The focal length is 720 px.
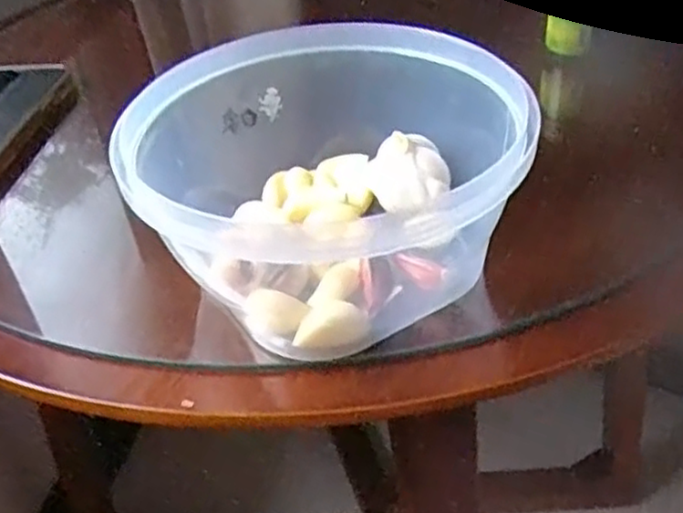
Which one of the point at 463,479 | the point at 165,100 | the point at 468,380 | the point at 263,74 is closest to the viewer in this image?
the point at 468,380

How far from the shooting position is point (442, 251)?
11.60 inches

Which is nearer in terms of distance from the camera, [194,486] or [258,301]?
[258,301]

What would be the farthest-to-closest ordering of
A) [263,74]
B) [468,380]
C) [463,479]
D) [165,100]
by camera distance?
1. [463,479]
2. [263,74]
3. [165,100]
4. [468,380]

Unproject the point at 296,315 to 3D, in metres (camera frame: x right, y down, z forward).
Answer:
(-0.017, 0.023, 0.278)

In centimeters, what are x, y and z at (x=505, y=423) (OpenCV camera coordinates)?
(18.8, 19.0, 82.4)

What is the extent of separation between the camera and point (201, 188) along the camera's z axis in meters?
0.342

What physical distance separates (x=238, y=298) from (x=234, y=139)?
9.6 centimetres

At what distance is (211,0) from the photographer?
2.866 ft

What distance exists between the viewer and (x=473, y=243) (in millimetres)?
296

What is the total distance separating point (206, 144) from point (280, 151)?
4.2 cm

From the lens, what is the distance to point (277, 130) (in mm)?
359

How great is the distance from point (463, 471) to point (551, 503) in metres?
0.109

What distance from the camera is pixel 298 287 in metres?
0.296

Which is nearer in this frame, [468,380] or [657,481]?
[468,380]

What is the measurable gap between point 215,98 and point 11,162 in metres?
0.152

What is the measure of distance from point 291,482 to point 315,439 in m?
0.061

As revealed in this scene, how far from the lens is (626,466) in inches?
33.01

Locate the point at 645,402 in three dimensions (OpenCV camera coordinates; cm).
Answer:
(34.8, 16.7, 82.7)

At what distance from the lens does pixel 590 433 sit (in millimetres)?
832

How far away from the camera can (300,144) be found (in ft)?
1.203

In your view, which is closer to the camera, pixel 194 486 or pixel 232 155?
pixel 232 155

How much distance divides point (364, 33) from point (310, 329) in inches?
5.55
